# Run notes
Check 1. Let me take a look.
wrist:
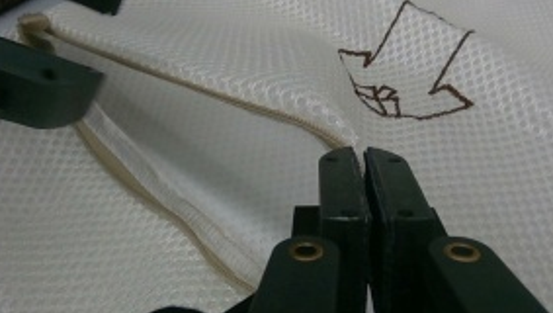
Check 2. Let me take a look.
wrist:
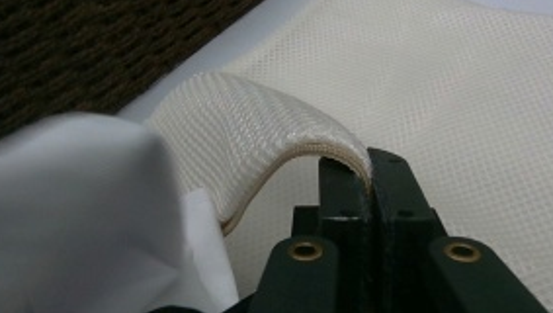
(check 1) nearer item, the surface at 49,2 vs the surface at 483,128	the surface at 483,128
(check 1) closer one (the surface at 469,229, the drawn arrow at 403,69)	the surface at 469,229
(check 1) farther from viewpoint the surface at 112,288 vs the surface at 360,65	the surface at 360,65
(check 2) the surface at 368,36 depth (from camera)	30 centimeters
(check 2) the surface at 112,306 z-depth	14 centimeters
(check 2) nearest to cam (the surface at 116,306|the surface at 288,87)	the surface at 116,306
